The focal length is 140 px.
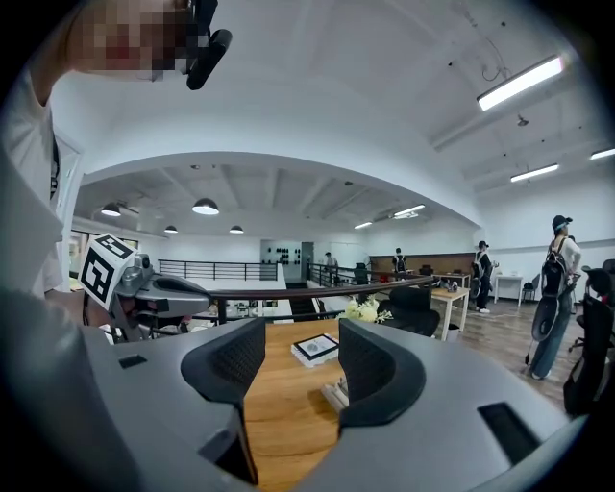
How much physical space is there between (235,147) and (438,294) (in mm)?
3032

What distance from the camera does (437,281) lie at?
1.938m

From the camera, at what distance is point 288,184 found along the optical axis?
14.657 feet

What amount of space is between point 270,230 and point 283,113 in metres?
5.677

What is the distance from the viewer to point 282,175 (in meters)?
3.972

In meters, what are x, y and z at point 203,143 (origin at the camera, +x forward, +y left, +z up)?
(0.984, 0.926, 0.932)

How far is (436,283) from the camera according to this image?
183.7 cm

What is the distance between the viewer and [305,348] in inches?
25.77

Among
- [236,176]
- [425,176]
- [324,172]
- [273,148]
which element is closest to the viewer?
[273,148]

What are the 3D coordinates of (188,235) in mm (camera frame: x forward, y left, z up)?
(5628, 5390, 499)

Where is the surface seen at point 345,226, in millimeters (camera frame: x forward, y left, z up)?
(7650, -2134, 1104)

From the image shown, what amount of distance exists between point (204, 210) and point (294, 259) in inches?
217.06

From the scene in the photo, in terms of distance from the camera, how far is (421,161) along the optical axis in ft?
5.978

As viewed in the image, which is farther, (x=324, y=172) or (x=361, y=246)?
(x=361, y=246)

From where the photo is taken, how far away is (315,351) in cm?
63.0

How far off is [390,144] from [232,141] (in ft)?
6.571

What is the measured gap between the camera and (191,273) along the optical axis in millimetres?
5659

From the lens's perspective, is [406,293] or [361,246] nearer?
[406,293]

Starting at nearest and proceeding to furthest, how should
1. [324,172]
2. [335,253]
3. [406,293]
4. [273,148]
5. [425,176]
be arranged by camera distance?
[406,293]
[273,148]
[324,172]
[425,176]
[335,253]

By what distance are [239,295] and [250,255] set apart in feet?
19.346

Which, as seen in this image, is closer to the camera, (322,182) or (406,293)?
(406,293)

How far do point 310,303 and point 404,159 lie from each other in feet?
19.354

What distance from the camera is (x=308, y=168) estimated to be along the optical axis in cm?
136.6
